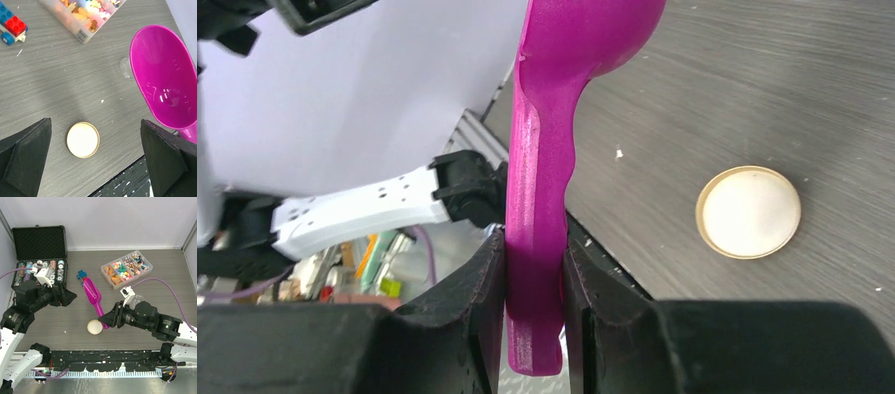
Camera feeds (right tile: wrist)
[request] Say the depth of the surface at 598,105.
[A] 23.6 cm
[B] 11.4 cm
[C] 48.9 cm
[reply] [C] 48.9 cm
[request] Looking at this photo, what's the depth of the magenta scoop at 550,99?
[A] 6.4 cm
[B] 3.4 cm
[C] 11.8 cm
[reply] [C] 11.8 cm
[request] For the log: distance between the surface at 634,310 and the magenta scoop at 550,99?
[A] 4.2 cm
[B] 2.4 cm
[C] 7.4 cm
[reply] [C] 7.4 cm
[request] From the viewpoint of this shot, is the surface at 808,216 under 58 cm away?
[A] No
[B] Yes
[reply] [B] Yes
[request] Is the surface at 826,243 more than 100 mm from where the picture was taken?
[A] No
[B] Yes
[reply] [B] Yes
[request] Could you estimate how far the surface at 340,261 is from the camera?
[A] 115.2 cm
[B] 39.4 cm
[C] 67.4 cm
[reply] [A] 115.2 cm
